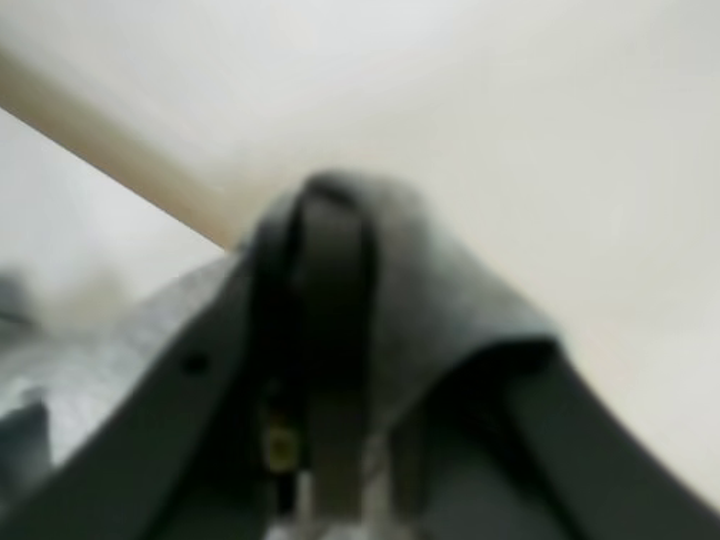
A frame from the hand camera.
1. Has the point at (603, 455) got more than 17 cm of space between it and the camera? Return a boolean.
False
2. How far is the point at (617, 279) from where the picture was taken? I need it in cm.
~60.0 cm.
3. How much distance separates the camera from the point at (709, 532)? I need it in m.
~0.062 m.
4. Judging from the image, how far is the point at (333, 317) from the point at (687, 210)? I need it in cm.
~50.4 cm.
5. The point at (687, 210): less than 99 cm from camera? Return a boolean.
True
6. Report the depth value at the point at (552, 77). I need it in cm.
~50.7 cm.
